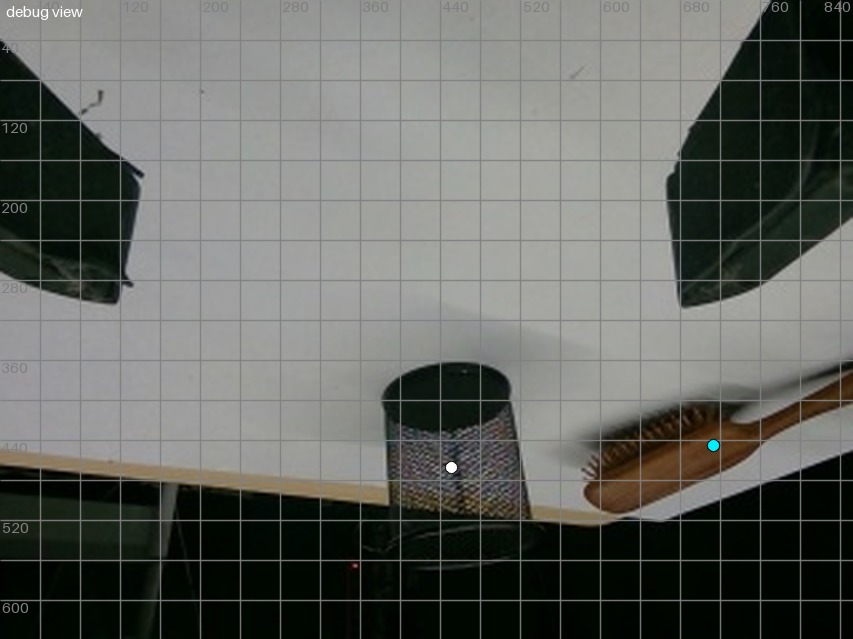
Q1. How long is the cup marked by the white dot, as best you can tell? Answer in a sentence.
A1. The true length of the cup marked by the white dot, not its pixel size, is 4.9 inches.

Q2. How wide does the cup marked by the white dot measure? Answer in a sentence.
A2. For the cup marked by the white dot, the width is 3.0 inches.

